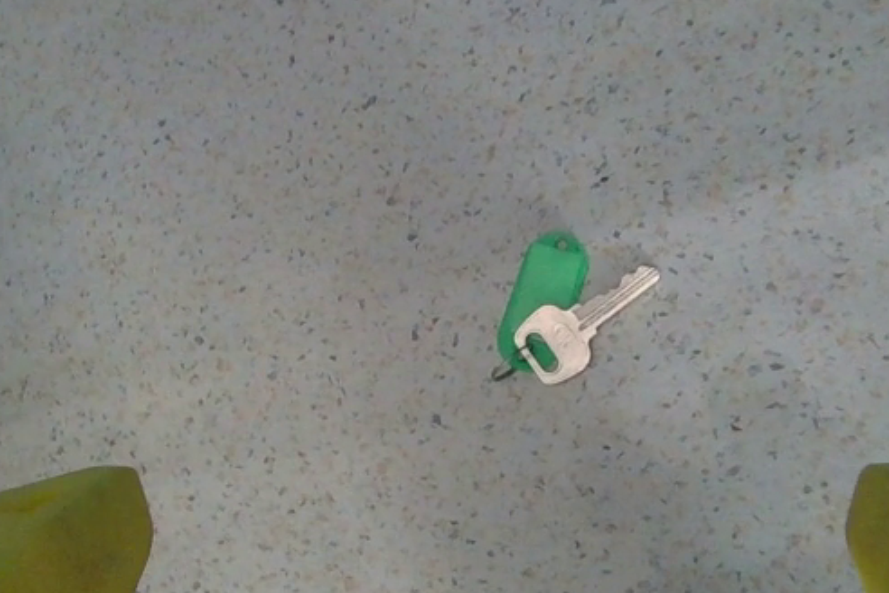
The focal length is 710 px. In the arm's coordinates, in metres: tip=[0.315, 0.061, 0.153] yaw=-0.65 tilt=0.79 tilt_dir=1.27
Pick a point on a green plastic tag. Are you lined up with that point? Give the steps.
Green plastic tag: at (544, 277)
Spot straight below the gripper: (644, 462)
Gap right in the image ~ -0.030 m
Gap up in the image ~ 0.060 m
Image right, in the arm's axes = (cos(yaw), sin(yaw)) = (cos(-0.65), sin(-0.65)) = (0.796, -0.605)
Image up, in the arm's axes = (-sin(yaw), cos(yaw)) = (0.605, 0.796)
Move = gap right * image right + gap up * image up = -0.030 * (0.796, -0.605) + 0.060 * (0.605, 0.796) = (0.012, 0.066) m
Goal = tip + move = (0.315, 0.061) + (0.012, 0.066) = (0.327, 0.127) m
Length of the move = sqrt(0.012**2 + 0.066**2) = 0.067 m
Lined up (within 0.02 m)? 0.067 >= 0.02, so no
